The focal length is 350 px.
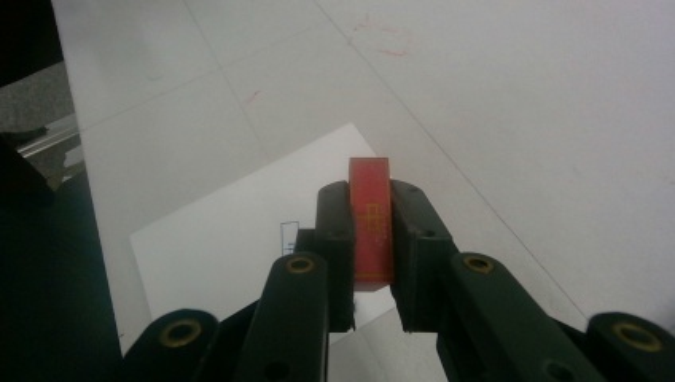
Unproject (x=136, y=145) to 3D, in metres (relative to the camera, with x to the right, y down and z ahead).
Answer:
(-0.133, -0.030, 0.227)

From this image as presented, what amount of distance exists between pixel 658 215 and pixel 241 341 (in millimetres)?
212

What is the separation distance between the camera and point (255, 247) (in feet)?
0.613

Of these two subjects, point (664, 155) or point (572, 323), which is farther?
point (664, 155)

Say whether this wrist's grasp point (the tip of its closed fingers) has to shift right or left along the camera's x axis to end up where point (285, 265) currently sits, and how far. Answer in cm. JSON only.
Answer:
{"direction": "left", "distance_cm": 1.9}

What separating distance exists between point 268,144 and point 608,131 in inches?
7.93

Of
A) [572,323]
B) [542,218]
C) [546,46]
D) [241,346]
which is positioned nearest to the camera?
[241,346]

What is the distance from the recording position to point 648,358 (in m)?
0.050

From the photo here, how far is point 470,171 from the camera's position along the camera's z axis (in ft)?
0.641

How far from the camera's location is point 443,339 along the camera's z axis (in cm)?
7.4

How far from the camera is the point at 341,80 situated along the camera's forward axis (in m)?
0.236

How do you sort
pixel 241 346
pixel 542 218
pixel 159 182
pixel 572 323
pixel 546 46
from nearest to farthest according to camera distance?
pixel 241 346 < pixel 572 323 < pixel 542 218 < pixel 159 182 < pixel 546 46

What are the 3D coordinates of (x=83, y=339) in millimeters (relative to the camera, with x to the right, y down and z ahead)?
(-129, 76, 175)

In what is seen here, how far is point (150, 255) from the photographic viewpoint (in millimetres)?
191

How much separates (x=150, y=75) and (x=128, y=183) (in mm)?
92

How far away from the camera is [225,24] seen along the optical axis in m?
0.274

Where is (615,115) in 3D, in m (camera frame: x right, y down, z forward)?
(0.165, -0.044, 0.203)

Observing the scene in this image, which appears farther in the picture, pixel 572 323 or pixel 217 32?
pixel 217 32

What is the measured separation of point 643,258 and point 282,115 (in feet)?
0.689

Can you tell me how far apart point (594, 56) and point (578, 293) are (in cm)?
16.1

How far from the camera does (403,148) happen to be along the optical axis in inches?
8.12

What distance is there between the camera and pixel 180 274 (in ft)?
0.604

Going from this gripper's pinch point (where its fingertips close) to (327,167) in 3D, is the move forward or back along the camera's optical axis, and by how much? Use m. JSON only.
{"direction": "forward", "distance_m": 0.093}

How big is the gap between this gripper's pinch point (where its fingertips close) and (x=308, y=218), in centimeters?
8.3

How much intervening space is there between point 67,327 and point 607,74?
346 millimetres

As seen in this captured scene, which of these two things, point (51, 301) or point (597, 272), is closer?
point (597, 272)

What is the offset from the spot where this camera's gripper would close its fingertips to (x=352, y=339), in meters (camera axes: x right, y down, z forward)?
(-0.001, 0.063, 0.049)
